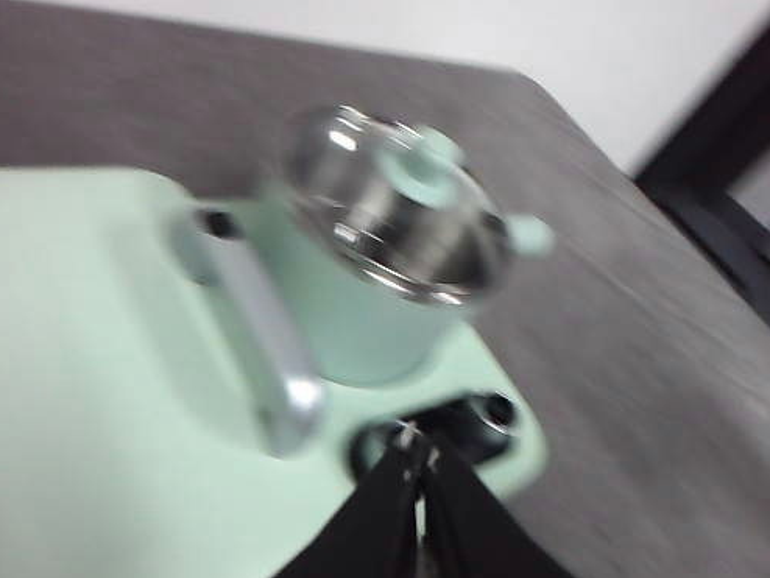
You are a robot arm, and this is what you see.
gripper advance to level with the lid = 0.298 meters.
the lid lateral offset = 0.023 meters left.
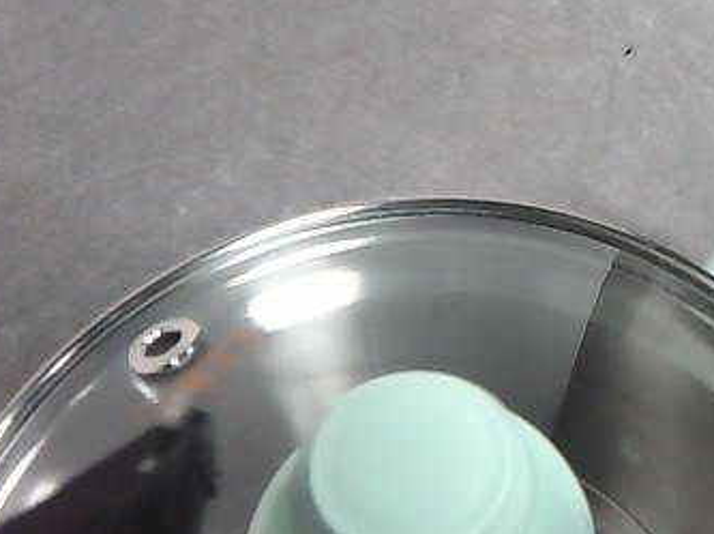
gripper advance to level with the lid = 0.058 meters.
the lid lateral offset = 0.030 meters right.
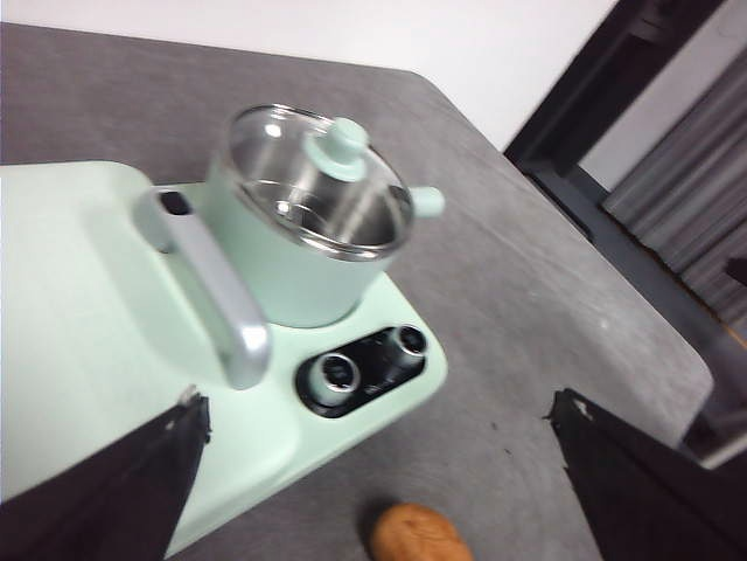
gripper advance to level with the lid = 0.287 meters.
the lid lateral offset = 0.058 meters left.
